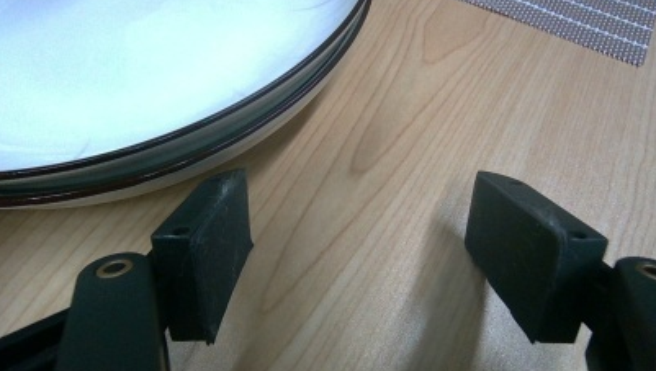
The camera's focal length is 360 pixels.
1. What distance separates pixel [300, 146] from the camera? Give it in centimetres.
12.0
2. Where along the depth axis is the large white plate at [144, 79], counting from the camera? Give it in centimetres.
12.1
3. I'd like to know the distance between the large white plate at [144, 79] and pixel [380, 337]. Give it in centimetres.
11.2
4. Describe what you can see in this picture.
Two dark gripper fingers are open over a light wood-grain table, with a round, white, dark-rimmed dish at the upper left and part of a grey woven mat at the upper right.
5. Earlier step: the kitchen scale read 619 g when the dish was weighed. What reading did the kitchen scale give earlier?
619 g
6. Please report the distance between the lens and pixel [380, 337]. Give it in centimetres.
9.2
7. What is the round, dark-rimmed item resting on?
It is resting on the light wood-grain tabletop.
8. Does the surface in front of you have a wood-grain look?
Yes, it does.
